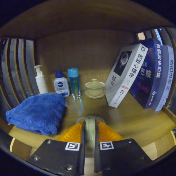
[request] What's the distance to the lidded cream tea bowl at (94,88) from the camera position?
[reply] 284 mm
[request] I'd like the distance from the camera to the folded blue towel at (38,112).
[reply] 165 mm
[request] So which is further, the spot at (89,102) or the wooden countertop at (130,120)?
[reply] the spot at (89,102)
[request] From the camera's point of view, is the plain wooden panel at (84,48) or the spot at (60,123) farther away?
[reply] the plain wooden panel at (84,48)
[request] which is deeper the spot at (76,150) or the spot at (90,90)
[reply] the spot at (90,90)
[request] What's the as-the-crow-flies distance from the spot at (35,96) to the blue pump at (61,84)?
[reply] 120 mm
[request] If I'm looking through this camera, how far away is the taller white pump bottle at (41,79)?
[reply] 305 mm
